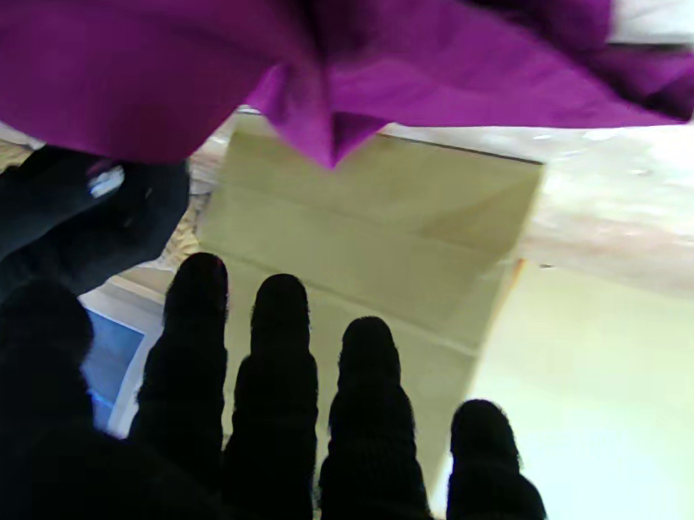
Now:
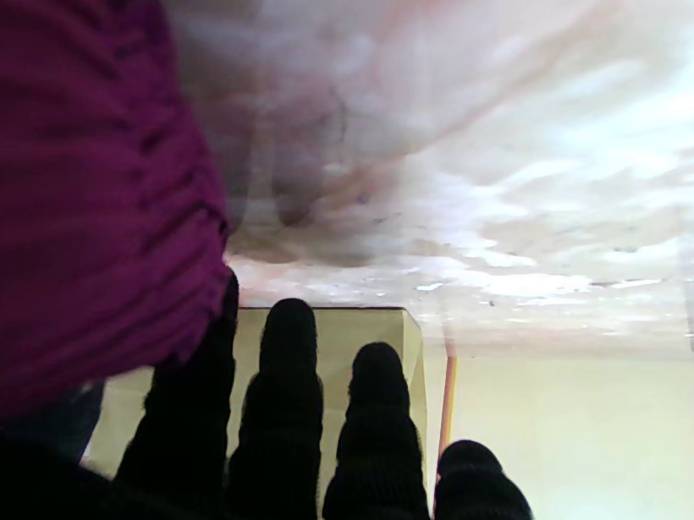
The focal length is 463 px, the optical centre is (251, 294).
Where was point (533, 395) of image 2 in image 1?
[590, 315]
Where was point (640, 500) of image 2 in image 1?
[653, 429]
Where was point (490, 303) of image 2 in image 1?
[643, 174]
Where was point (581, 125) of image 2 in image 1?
out of view
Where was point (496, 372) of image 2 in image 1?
[561, 286]
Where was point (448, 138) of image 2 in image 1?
out of view
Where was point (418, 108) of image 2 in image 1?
out of view
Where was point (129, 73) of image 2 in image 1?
out of view
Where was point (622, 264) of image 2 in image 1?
out of view
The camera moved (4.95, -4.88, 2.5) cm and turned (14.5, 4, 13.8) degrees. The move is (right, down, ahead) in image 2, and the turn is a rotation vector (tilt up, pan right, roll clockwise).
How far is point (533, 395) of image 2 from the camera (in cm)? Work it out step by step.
Same point in image 1: (590, 315)
Lens distortion: small
With the camera's turn undone = (590, 315) rotated by (-14.5, -4, -13.8) degrees = (559, 354)
Shift in y = 354 - 395 = -41 px
Pixels from centre = 354 - 294 = 60 px
Depth = (focal length · move down - pixels from centre · move ahead) / shift = (463 · (-4.88) - 60 · 2.5) / (-41) = (-2259.44 - 150) / (-41) = -2409.44 / (-41) = 58.8 cm
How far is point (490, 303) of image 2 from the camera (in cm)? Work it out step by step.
Same point in image 1: (643, 174)
Lens distortion: small
With the camera's turn undone = (643, 174) rotated by (-14.5, -4, -13.8) degrees = (550, 219)
Shift in y = 219 - 303 = -84 px
Pixels from centre = 219 - 294 = -75 px
Depth = (focal length · move down - pixels from centre · move ahead) / shift = (463 · (-4.88) - (-75) · 2.5) / (-84) = (-2259.44 - (-187.5)) / (-84) = -2071.94 / (-84) = 24.7 cm
